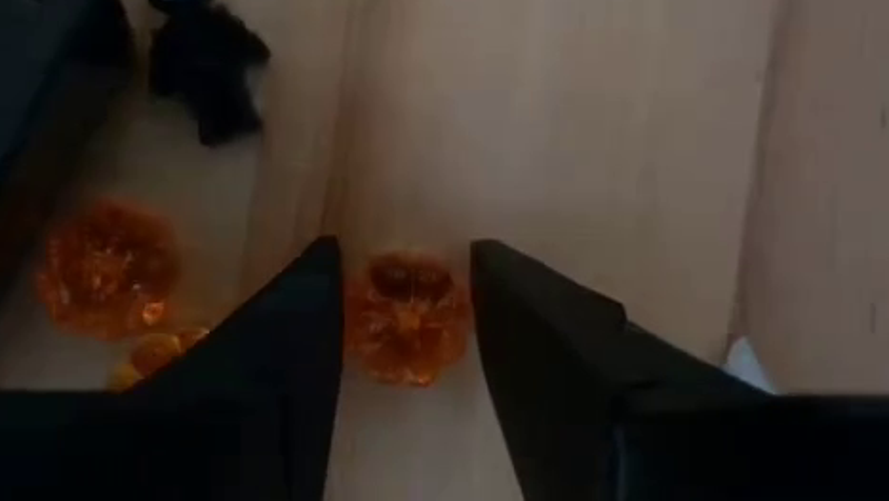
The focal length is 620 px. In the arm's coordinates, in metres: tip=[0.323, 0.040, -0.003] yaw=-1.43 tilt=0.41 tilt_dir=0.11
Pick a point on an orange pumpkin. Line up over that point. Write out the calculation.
Orange pumpkin: pixel (406, 320)
Spot straight below the gripper: (421, 270)
Offset right in the image ≈ -0.002 m
Offset up in the image ≈ -0.010 m
Image right, in the arm's axes = (cos(yaw), sin(yaw)) = (cos(-1.43), sin(-1.43)) = (0.140, -0.990)
Image up, in the arm's axes = (-sin(yaw), cos(yaw)) = (0.990, 0.140)
Move = offset right · image right + offset up · image up = -0.002 · (0.140, -0.990) + (-0.010) · (0.990, 0.140) = (-0.010, 0.001) m
Goal = tip + move = (0.323, 0.040) + (-0.010, 0.001) = (0.313, 0.041) m
Distance to move = √((-0.010)² + 0.001²) = 0.010 m
Lined up before moving (within 0.02 m)? 0.010 < 0.02, so yes
